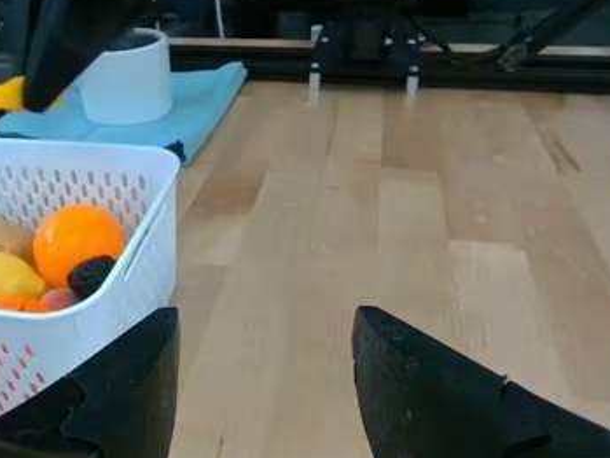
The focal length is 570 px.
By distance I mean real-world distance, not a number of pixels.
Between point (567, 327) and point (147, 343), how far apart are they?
302mm

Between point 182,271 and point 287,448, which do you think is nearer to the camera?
point 287,448

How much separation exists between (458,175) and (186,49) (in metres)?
0.408

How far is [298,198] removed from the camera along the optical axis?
44.1cm

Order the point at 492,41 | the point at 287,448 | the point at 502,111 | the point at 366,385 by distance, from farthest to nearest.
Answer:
1. the point at 492,41
2. the point at 502,111
3. the point at 287,448
4. the point at 366,385

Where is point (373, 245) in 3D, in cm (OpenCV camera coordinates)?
(4.4, 1.1, 39.3)

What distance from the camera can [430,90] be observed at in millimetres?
648

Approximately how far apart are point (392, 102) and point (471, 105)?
7.8cm

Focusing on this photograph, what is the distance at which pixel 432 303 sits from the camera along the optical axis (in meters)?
0.345

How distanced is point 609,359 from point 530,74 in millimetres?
408

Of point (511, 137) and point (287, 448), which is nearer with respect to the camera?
point (287, 448)

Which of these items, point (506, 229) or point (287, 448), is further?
point (506, 229)

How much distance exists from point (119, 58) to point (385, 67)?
0.296 meters

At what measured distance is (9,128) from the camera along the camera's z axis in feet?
1.651

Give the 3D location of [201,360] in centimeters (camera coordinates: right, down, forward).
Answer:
(-5.5, 7.0, 29.4)

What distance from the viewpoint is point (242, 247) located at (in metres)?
0.383

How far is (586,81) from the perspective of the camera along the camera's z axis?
64.2 cm

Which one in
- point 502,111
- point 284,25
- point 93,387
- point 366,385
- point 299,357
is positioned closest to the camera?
point 93,387

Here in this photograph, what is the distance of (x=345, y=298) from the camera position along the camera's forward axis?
34.5 centimetres

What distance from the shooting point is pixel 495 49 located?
0.652 meters

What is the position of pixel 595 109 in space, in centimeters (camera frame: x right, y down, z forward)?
(28.3, -11.9, 61.0)

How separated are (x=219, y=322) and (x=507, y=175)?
28.2cm

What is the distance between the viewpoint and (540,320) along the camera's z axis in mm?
339
